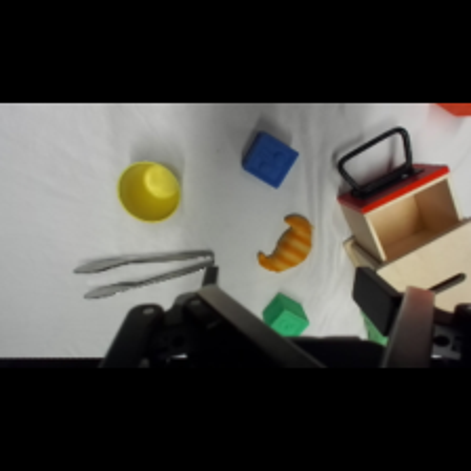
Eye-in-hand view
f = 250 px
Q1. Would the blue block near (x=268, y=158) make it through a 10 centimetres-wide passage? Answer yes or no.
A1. yes

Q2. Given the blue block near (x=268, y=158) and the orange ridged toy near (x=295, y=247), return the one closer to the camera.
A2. the blue block

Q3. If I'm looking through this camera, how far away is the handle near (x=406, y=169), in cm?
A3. 37 centimetres

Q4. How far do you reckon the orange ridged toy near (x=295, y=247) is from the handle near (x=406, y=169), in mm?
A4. 196 millimetres

